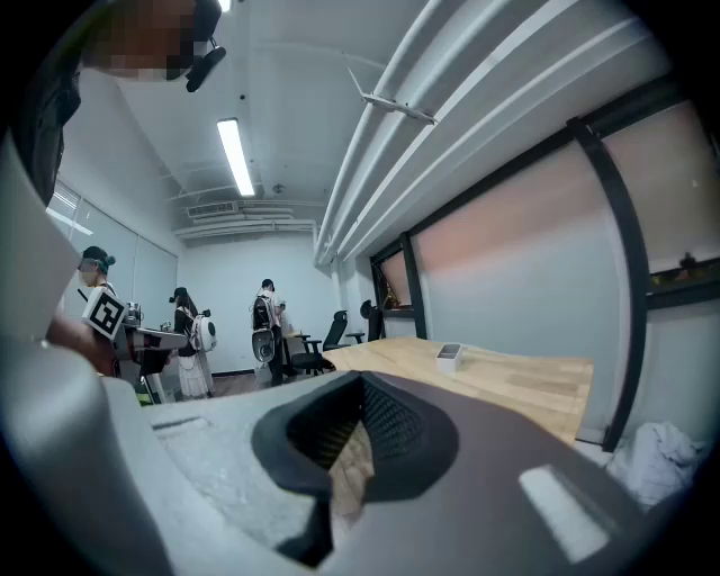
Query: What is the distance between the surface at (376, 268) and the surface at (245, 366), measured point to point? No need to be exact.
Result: 3.1 meters
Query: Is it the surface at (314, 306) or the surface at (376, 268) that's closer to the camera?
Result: the surface at (376, 268)
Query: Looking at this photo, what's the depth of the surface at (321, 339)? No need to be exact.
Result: 3.2 meters
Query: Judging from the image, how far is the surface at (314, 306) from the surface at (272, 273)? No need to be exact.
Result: 1.1 meters
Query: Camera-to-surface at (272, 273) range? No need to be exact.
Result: 3.1 meters
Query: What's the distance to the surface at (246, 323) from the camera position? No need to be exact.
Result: 2.9 meters
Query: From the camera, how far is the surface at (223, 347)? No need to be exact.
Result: 2.7 meters
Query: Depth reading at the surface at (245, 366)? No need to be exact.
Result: 2.8 meters
